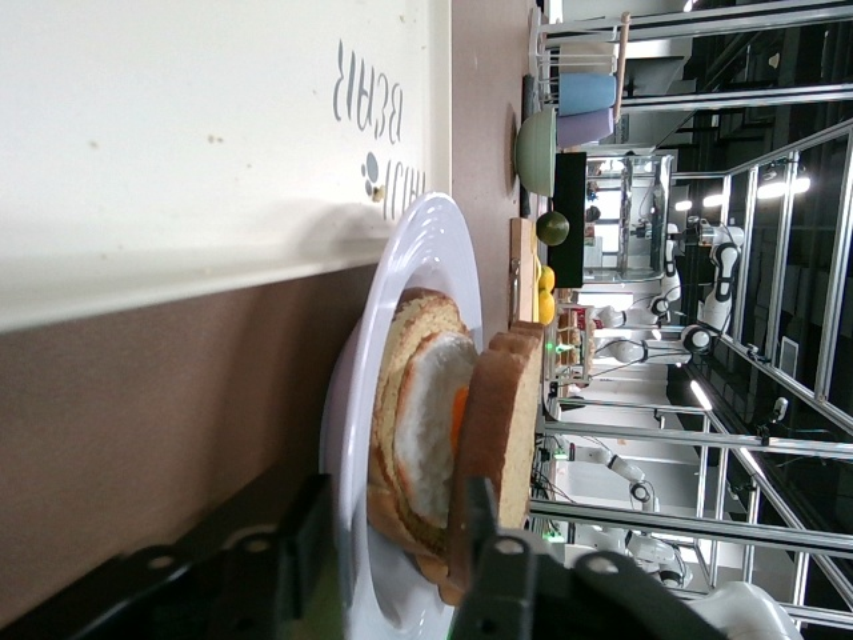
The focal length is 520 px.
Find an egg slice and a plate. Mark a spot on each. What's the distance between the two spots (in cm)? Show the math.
Egg slice: at (433, 390), depth ~ 22.5 cm
Plate: at (389, 600), depth ~ 21.0 cm
Difference in the image plane ~ 8.6 cm
Depth difference = 22.5 - 21.0 = 1.5 cm
Distance = sqrt(difference in the image plane**2 + depth difference**2) = sqrt(8.6**2 + 1.5**2) = 8.7 cm
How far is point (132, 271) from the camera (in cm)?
10.4
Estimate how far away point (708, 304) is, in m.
2.27
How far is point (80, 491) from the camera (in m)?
0.10
